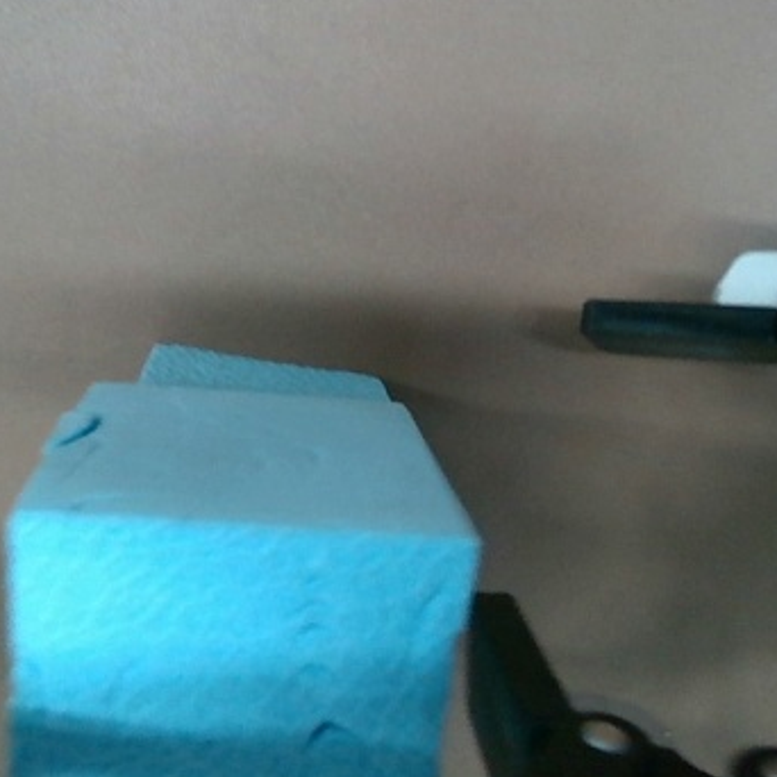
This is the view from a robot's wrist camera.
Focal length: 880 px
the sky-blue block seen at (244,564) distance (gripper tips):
6 cm
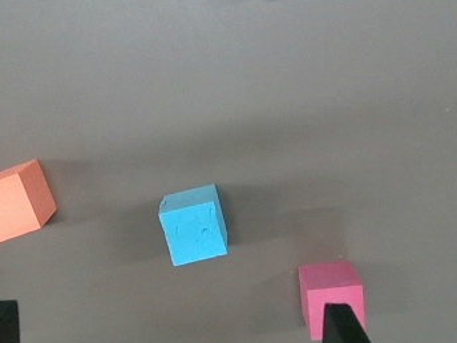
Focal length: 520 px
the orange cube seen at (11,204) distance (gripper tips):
40 cm
